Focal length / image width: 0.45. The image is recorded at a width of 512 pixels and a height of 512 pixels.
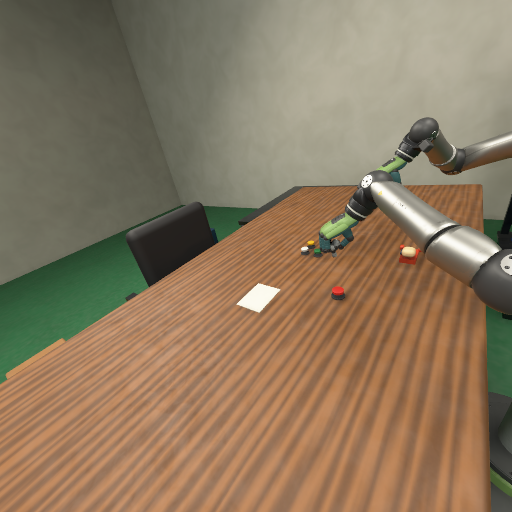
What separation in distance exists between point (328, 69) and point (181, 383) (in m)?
3.51

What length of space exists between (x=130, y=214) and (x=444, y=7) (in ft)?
17.41

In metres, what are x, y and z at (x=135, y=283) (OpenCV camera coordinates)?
(-1.443, 0.329, 2.934)

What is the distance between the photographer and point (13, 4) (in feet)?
11.11

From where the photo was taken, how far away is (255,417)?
1.698 ft

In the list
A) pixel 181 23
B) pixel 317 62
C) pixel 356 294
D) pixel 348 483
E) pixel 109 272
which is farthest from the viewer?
pixel 181 23

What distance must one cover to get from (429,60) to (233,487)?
11.238 feet

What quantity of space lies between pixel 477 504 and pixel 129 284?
3.17 m

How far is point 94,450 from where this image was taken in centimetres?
52.2

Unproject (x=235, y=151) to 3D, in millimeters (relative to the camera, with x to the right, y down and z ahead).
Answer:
(-354, -1804, 4231)

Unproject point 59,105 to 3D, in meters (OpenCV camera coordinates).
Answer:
(-3.148, -2.411, 3.926)

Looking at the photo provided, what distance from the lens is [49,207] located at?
4023 mm

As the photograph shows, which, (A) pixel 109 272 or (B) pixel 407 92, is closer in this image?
(B) pixel 407 92

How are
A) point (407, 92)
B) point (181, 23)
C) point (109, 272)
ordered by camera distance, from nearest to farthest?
point (407, 92) → point (109, 272) → point (181, 23)

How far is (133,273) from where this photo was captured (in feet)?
10.44

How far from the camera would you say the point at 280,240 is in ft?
4.05

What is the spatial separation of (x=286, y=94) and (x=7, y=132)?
13.159 ft

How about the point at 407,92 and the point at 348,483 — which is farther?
the point at 407,92

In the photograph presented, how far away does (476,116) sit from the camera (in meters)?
2.34

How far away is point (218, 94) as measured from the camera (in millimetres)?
3885

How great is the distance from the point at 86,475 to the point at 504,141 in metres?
1.39

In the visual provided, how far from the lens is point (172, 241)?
50.89 inches

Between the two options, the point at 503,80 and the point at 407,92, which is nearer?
the point at 503,80
